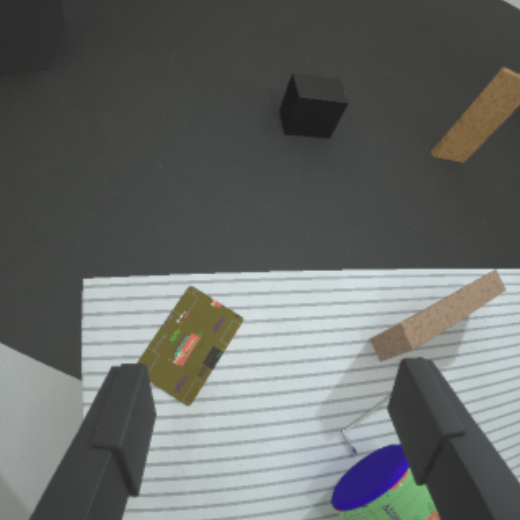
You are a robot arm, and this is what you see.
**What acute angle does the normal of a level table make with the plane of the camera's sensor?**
63°

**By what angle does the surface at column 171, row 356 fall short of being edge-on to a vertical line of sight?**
90°

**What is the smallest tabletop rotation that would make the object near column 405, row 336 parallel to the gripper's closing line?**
24°

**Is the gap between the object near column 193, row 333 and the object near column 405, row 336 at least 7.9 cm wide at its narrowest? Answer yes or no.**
yes

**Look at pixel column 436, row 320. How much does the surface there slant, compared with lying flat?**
0°

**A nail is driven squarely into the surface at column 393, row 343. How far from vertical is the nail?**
90°

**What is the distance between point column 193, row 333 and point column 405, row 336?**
16.9 cm

